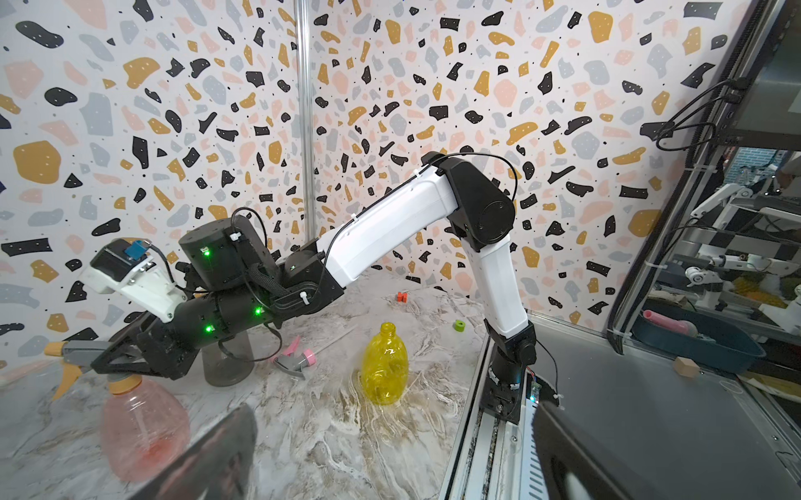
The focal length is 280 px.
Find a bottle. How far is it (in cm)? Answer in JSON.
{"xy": [385, 363], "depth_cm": 48.9}
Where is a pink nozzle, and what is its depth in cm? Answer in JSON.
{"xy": [682, 327], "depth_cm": 72.6}
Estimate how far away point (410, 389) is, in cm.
54.9
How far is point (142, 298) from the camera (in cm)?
30.4
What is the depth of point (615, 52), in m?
0.603
